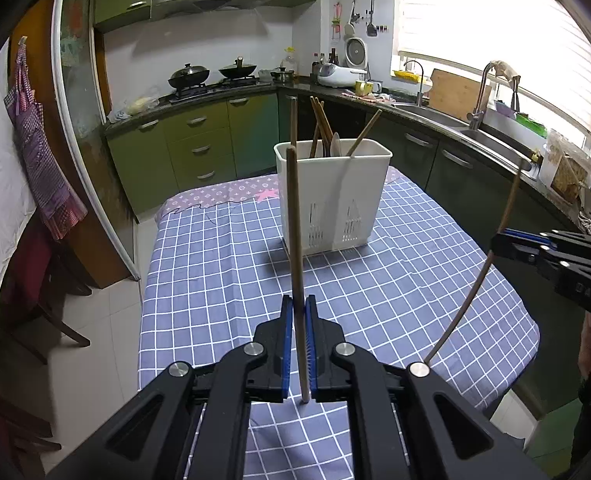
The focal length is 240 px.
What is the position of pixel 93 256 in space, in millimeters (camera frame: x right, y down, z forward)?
(-1144, 84, 991)

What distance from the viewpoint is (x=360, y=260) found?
355mm

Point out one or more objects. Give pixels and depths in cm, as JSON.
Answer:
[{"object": "checked tablecloth", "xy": [207, 270], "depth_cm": 34.3}, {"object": "white utensil caddy", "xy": [338, 207], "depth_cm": 31.0}]

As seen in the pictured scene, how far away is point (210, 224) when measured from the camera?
423 mm

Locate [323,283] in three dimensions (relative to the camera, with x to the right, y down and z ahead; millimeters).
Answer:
(39, 61, 324)

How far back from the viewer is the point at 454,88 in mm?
928

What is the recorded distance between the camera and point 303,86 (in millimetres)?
1399

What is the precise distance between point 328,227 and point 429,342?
21.1 cm

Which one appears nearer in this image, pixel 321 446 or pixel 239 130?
pixel 321 446

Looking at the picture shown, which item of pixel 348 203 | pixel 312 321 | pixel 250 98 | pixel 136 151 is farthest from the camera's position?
pixel 250 98

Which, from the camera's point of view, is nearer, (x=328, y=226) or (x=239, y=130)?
(x=328, y=226)

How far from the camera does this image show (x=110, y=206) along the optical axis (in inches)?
42.01

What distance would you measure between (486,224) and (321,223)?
2.472ft

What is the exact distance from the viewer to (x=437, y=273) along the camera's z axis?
1.091 ft

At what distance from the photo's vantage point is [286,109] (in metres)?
1.563

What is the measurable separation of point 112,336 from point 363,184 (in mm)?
1366

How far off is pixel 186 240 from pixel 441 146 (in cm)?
89.7

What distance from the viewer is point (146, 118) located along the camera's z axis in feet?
3.894
